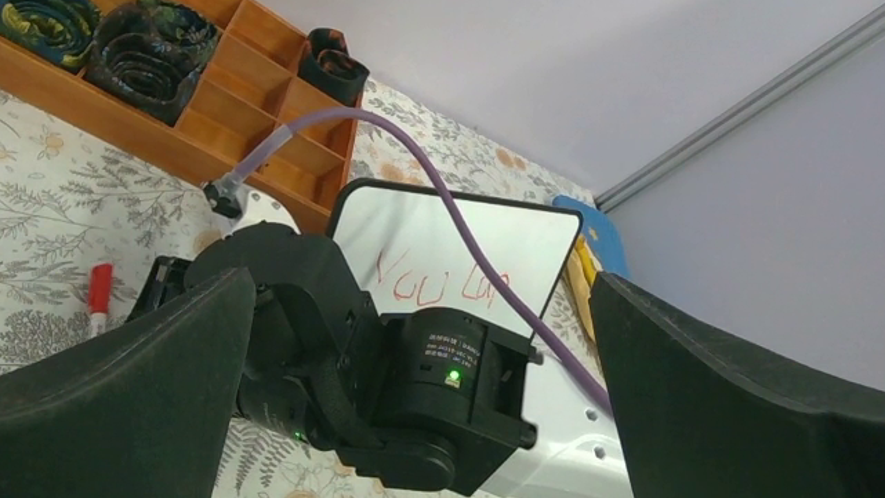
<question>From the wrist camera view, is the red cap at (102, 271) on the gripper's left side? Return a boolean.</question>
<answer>true</answer>
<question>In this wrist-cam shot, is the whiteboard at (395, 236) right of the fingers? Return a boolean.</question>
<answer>false</answer>
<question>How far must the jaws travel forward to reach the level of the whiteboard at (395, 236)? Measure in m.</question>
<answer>Close to 0.196 m.</answer>
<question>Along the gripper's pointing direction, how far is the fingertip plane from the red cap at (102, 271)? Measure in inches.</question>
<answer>Still 6.6 in.</answer>
